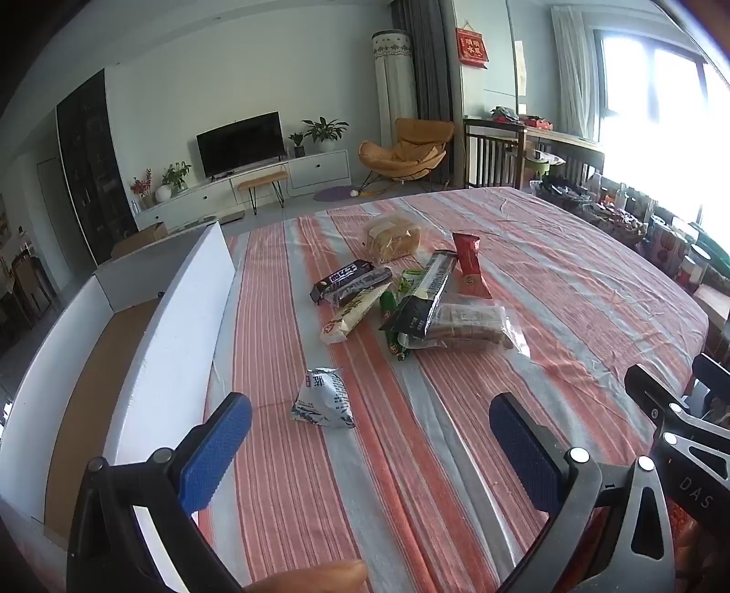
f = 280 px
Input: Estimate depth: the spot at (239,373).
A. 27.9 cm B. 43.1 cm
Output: A.
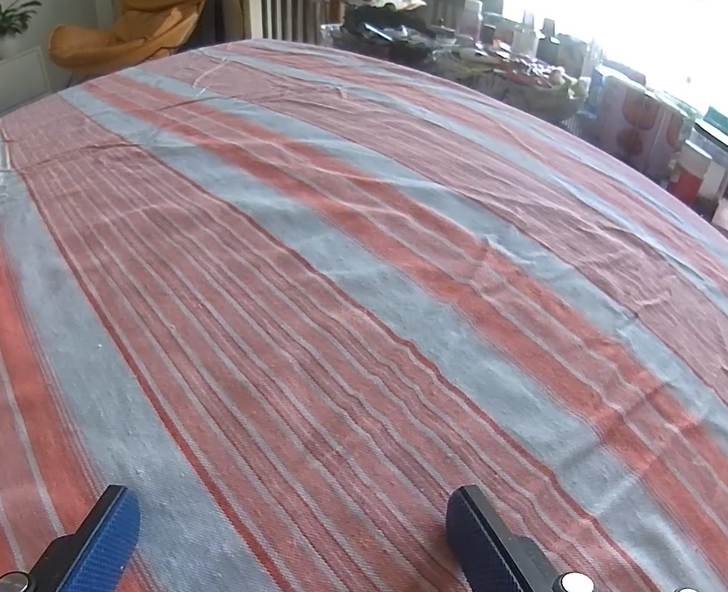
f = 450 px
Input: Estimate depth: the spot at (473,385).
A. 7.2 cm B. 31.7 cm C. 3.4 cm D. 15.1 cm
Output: D.
